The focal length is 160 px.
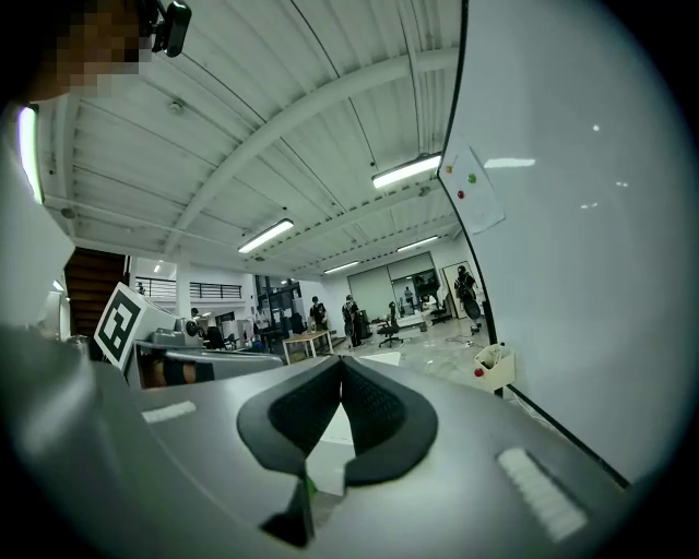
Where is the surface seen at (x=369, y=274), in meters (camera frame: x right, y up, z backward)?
(0.655, 0.080, -4.906)

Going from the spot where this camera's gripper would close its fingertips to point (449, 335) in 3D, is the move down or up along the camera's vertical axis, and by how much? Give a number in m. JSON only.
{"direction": "down", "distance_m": 1.387}

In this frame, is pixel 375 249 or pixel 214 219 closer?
pixel 214 219

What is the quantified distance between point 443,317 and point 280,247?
17.605 feet

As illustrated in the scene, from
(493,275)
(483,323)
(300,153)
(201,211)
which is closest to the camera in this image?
(493,275)

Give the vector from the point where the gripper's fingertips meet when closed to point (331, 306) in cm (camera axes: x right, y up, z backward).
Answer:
(-51.3, -87.1, -507.3)

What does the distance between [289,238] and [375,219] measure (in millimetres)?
1851

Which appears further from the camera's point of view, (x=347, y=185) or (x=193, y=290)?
(x=193, y=290)

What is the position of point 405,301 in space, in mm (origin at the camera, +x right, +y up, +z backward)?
(1715, -731, -4708)

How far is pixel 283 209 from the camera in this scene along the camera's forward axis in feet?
7.941

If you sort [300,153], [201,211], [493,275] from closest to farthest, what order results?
1. [493,275]
2. [300,153]
3. [201,211]

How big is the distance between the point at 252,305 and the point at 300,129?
4.428m

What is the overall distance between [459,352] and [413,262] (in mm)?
2791

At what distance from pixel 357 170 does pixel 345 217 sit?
1015 mm

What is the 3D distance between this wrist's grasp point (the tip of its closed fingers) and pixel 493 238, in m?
0.566

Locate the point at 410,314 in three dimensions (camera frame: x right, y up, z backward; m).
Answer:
(1.867, -1.134, -4.713)

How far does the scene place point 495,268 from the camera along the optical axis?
431 mm

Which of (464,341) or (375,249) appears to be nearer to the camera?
(464,341)

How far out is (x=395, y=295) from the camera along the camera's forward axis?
4778 millimetres

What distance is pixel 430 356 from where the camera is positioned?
2.795 m

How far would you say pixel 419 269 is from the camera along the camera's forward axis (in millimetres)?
4632

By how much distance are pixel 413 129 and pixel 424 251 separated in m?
3.651

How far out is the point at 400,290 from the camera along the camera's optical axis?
15.577ft

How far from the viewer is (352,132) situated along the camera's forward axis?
4.618ft

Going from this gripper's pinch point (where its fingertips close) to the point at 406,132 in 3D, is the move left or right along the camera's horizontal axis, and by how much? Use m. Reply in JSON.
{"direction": "right", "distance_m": 0.675}

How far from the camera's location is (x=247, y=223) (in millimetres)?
2490

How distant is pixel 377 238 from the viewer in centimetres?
433.3
